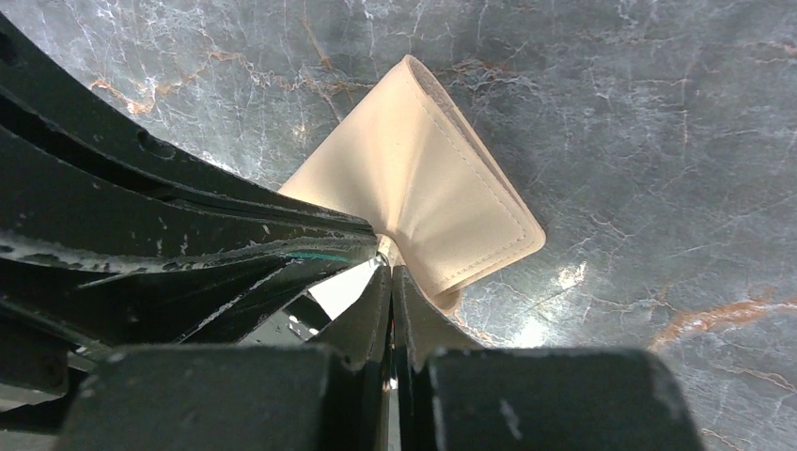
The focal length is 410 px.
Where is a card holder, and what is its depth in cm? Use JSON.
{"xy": [428, 183], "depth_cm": 14.0}
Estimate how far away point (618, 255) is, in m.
0.134
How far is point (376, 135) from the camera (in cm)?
14.3
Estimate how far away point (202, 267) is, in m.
0.093
